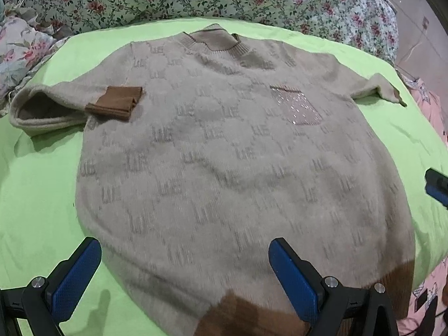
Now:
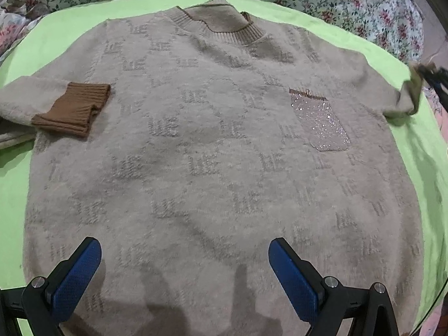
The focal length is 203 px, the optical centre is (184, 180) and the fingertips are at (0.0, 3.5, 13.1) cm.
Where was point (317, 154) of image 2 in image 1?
[294, 126]
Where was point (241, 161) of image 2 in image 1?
[238, 130]
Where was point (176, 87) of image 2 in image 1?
[190, 87]
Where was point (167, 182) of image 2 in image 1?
[190, 143]
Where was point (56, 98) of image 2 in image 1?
[99, 96]
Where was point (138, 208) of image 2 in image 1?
[171, 158]
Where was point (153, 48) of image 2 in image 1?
[169, 63]
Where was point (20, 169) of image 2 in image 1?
[70, 145]
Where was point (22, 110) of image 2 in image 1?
[77, 99]
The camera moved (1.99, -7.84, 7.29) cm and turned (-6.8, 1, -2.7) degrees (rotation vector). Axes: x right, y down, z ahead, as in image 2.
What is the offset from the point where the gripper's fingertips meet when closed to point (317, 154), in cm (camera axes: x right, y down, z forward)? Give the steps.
Same point in image 1: (294, 126)
Lens distortion: too large to triangulate
Estimated depth: about 19.4 cm
Right of the camera: about 15.1 cm
Down from the camera: about -3.0 cm
Offset = (right, down, depth) - fingertips = (15.1, -3.0, 19.4) - (0.0, 3.5, 13.1) = (15.1, -6.5, 6.3) cm
Between the fingers? no
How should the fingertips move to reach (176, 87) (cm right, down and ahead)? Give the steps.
Same point in image 1: (190, 87)
Lens distortion: too large to triangulate
Estimated depth: about 20.3 cm
Right of the camera: about -0.9 cm
Down from the camera: about -10.1 cm
Offset = (right, down, depth) - fingertips = (-0.9, -10.1, 20.3) - (0.0, 3.5, 13.1) = (-0.9, -13.6, 7.2) cm
Between the fingers? no
